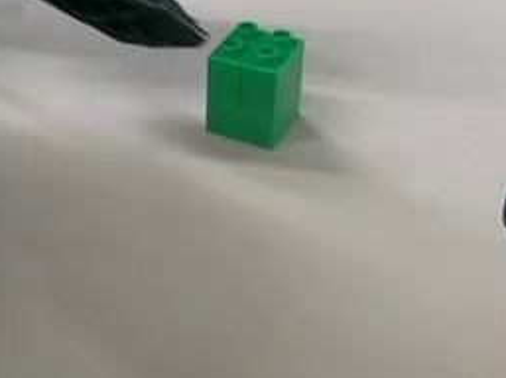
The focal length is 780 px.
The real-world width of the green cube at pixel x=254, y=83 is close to 4 centimetres.
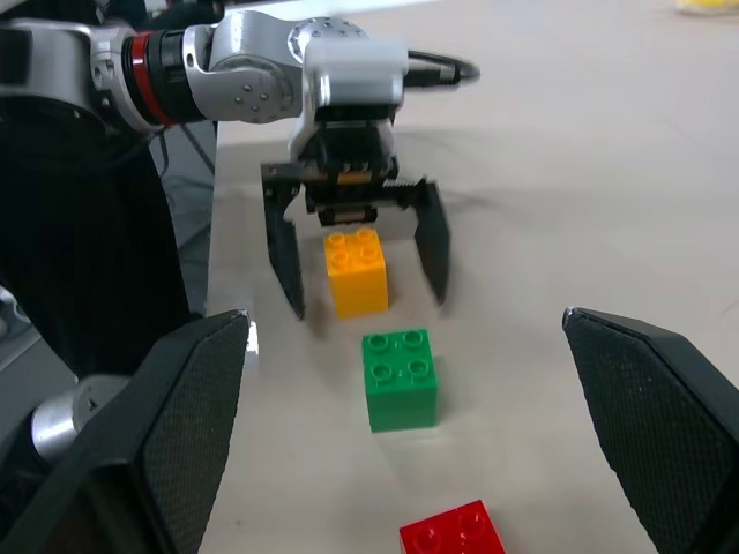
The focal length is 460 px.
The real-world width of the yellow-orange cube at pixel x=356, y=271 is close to 3 centimetres.
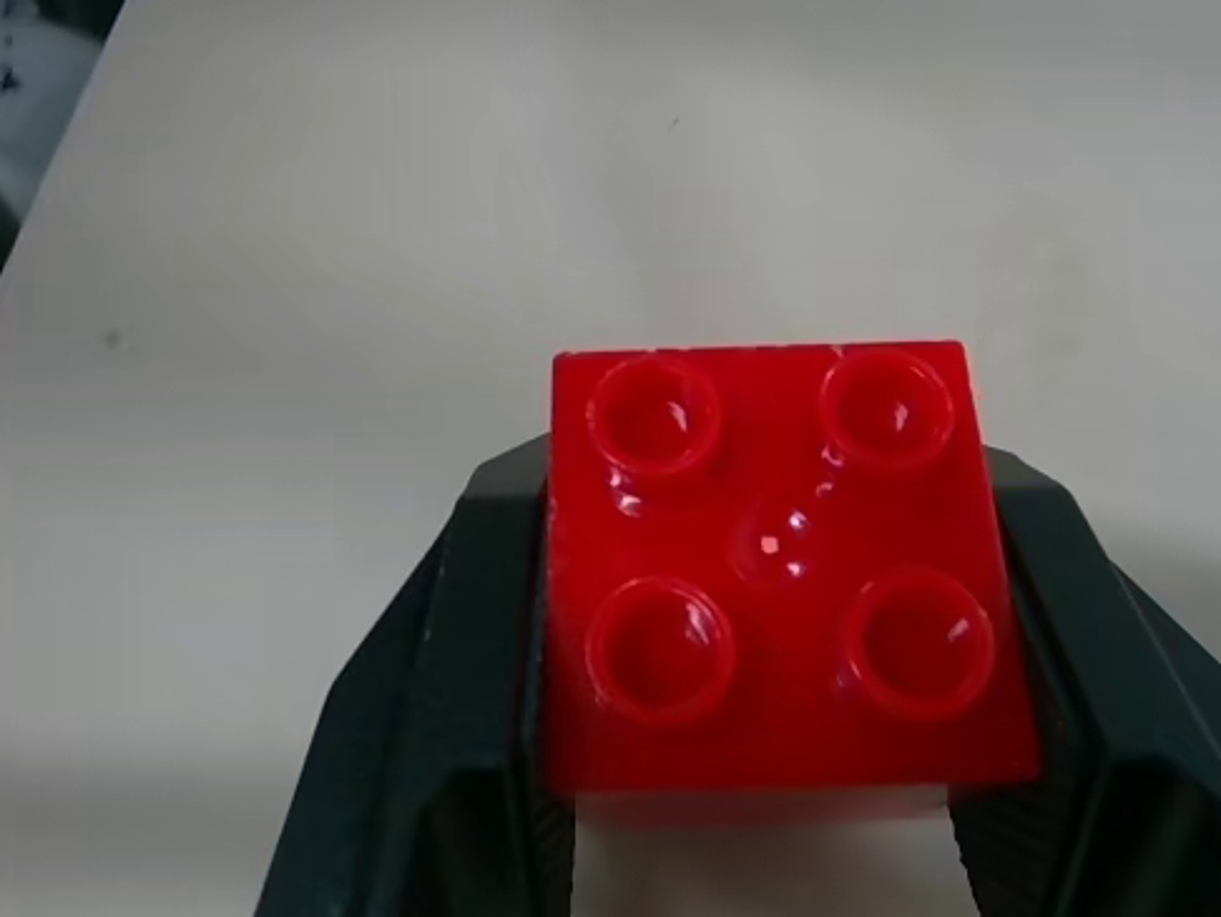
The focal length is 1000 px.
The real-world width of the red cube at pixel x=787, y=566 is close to 3 centimetres.
